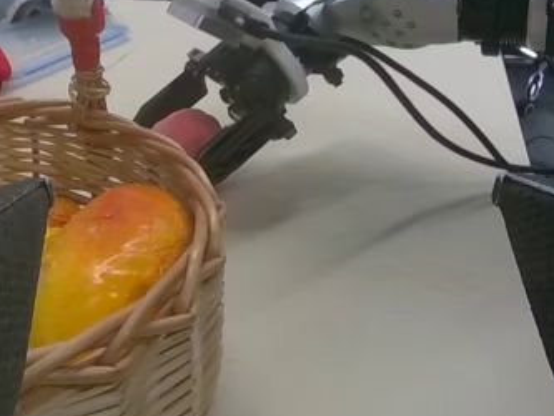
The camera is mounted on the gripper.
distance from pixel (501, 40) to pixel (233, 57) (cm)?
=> about 16.0 cm
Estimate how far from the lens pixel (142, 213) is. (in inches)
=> about 10.1 in
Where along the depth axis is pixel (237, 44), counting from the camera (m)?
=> about 0.403 m
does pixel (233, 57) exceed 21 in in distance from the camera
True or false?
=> false
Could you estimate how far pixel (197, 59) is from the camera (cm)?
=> about 43.6 cm
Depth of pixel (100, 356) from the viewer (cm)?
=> about 18.9 cm
